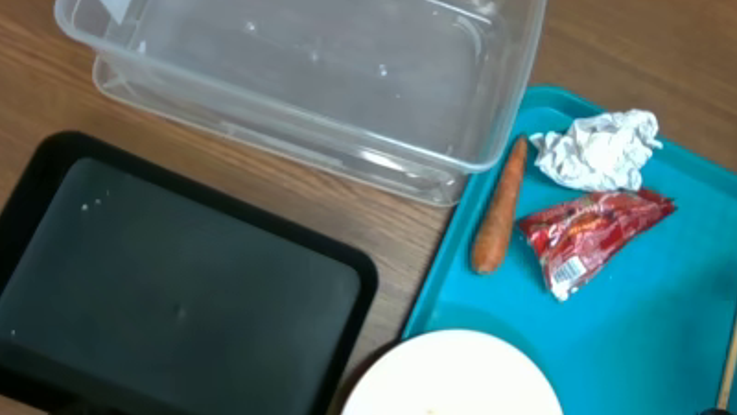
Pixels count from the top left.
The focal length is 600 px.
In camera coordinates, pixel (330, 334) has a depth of nineteen inches.
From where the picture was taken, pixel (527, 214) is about twenty inches away.
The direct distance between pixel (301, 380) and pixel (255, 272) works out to four inches.
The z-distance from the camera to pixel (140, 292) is eighteen inches.
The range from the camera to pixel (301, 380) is eighteen inches.
